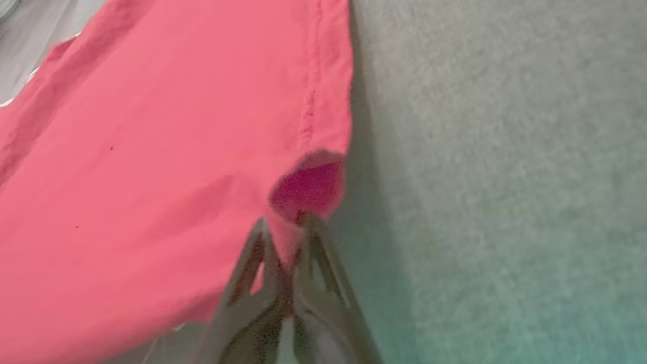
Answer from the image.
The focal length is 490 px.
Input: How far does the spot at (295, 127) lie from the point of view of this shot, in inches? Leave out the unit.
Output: 6.3
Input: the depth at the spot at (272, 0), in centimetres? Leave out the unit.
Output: 22.6
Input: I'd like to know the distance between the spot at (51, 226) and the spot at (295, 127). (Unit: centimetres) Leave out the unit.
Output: 13.3
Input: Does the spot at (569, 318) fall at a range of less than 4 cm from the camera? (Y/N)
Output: N.
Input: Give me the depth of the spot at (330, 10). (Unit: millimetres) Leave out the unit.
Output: 193
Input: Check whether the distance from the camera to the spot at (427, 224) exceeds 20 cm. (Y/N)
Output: N.
